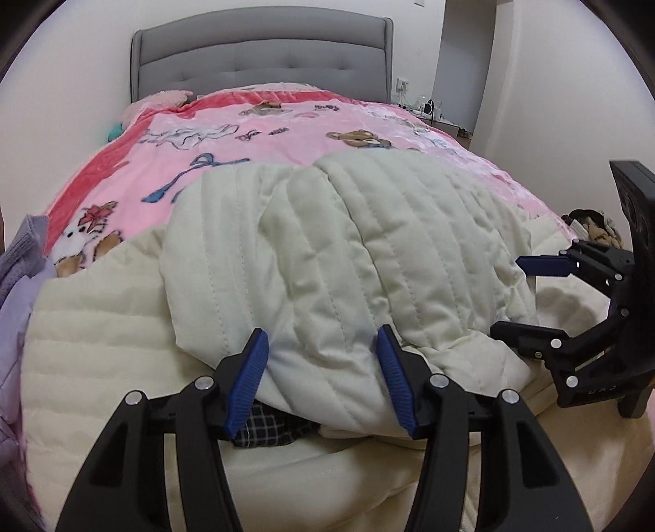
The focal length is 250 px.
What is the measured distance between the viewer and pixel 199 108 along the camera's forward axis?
0.757 meters

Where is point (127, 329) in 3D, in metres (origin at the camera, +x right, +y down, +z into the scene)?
(-0.106, 0.028, 0.102)

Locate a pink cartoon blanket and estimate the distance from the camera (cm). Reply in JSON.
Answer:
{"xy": [287, 123], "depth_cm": 58.3}

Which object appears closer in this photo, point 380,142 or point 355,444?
point 355,444

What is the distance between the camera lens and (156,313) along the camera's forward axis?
0.116 metres

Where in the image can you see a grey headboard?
(262, 52)

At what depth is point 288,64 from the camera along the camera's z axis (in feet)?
3.239

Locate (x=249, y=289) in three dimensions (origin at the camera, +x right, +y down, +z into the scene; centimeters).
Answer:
(-3.4, 0.6, 10.8)

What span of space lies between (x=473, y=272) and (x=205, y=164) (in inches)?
16.22

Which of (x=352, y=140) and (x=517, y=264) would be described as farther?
(x=352, y=140)

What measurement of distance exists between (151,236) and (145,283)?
0.072 meters

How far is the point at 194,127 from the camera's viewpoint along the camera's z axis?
578mm

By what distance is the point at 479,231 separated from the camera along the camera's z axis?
0.451 ft

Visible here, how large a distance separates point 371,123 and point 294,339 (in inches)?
28.22

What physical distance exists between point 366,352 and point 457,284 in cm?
6.0

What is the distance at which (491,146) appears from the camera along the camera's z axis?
188.9 cm

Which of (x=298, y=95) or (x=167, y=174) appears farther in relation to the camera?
(x=298, y=95)

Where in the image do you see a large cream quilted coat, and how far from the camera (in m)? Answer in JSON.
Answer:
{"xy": [347, 262], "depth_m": 0.113}

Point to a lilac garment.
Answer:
(15, 327)

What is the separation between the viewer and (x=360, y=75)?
110.9cm

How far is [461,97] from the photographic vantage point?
201.3 cm
